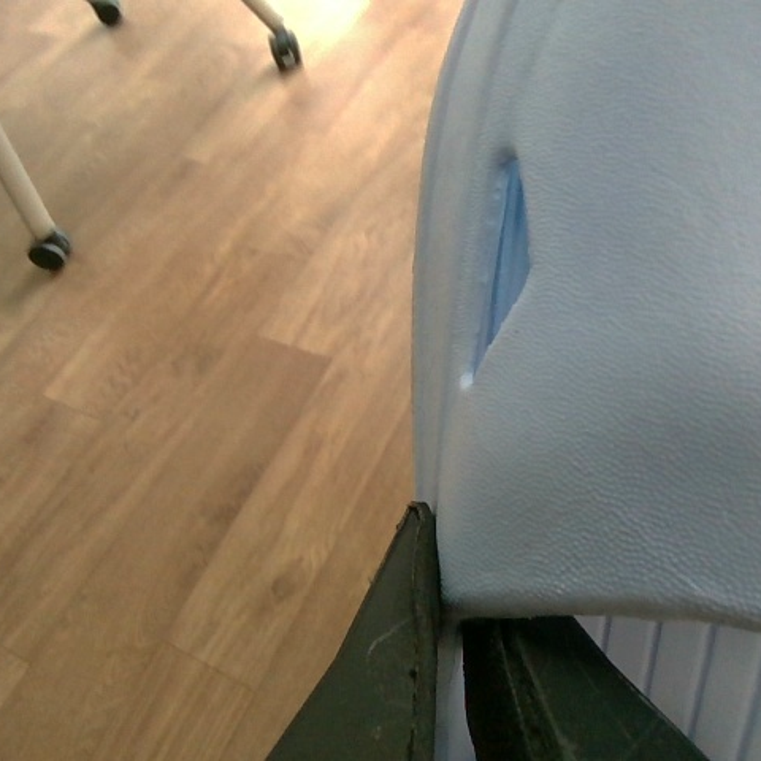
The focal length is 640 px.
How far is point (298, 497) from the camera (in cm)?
64.4
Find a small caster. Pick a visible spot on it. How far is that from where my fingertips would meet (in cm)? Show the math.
Where the fingertips would meet: pixel (439, 522), depth ~ 10.2 cm
Small caster: pixel (48, 252), depth ~ 87.5 cm
Forward = object depth - fingertip depth = 87.5 - 10.2 = 77.3 cm
Right of the fingertips ~ -47.7 cm
Down from the fingertips ~ -21.1 cm
Straight-line distance = sqrt(forward**2 + right**2 + down**2) = sqrt(77.3**2 + (-47.7)**2 + (-21.1)**2) = 93.3 cm
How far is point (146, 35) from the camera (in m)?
1.260
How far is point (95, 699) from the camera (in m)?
0.568
